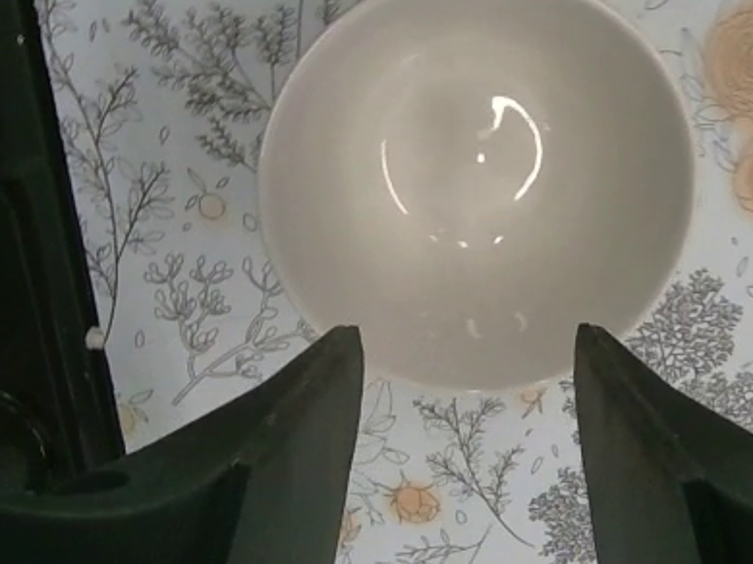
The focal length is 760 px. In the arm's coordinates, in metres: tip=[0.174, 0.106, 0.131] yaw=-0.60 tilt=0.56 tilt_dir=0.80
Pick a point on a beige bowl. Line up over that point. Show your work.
Beige bowl: pixel (475, 167)
Spot straight below the gripper: (434, 188)
Gap right in the image ≈ 0.014 m
Gap up in the image ≈ 0.007 m
Image right, in the arm's axes = (cos(yaw), sin(yaw)) = (cos(-0.60), sin(-0.60)) = (0.825, -0.565)
Image up, in the arm's axes = (-sin(yaw), cos(yaw)) = (0.565, 0.825)
Move = gap right × image right + gap up × image up = 0.014 × (0.825, -0.565) + 0.007 × (0.565, 0.825) = (0.016, -0.002) m
New position = tip + move = (0.174, 0.106) + (0.016, -0.002) = (0.190, 0.104) m
Distance to move = √(0.016² + (-0.002)²) = 0.016 m
Lined up already (within 0.02 m)? 0.016 < 0.02, so yes
